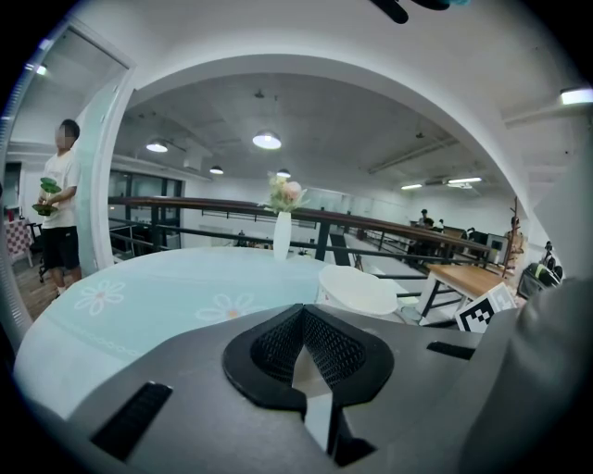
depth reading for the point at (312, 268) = 55.8 centimeters
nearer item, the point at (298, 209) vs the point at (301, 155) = the point at (298, 209)
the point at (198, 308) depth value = 24.4 centimeters
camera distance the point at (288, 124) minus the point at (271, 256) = 239.5 centimeters
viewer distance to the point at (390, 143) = 308.7 centimeters
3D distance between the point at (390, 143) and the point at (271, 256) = 452.8 centimeters
